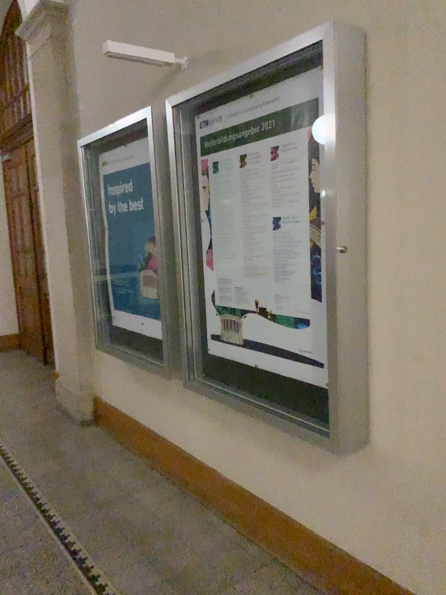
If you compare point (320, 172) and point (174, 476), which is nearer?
point (320, 172)

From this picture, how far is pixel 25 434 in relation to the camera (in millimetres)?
3902

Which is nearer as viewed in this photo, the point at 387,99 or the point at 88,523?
the point at 387,99

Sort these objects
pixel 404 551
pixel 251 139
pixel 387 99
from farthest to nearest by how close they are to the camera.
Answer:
pixel 251 139 → pixel 404 551 → pixel 387 99

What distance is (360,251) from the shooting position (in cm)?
177

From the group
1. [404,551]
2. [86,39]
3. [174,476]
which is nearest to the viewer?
[404,551]

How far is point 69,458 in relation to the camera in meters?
3.48

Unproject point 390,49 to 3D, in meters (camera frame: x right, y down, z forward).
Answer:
(0.55, -0.79, 1.61)

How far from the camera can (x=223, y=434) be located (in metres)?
2.67

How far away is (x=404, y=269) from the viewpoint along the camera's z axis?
166 centimetres

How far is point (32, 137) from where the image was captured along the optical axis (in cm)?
419

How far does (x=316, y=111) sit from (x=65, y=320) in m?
3.20

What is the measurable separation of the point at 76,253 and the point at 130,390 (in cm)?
122

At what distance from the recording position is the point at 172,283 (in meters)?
2.66

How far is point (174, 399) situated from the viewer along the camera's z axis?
309cm

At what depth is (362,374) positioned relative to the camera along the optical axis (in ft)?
6.04

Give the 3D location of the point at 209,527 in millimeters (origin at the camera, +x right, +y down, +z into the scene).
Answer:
(-67, 1229, 2576)

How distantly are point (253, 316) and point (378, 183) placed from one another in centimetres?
82

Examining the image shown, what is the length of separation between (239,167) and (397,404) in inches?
46.5

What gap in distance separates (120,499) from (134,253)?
1.48 metres

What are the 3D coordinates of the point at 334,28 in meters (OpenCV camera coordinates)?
(0.38, -0.89, 1.68)

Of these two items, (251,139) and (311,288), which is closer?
(311,288)

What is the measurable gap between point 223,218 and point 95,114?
5.93 feet
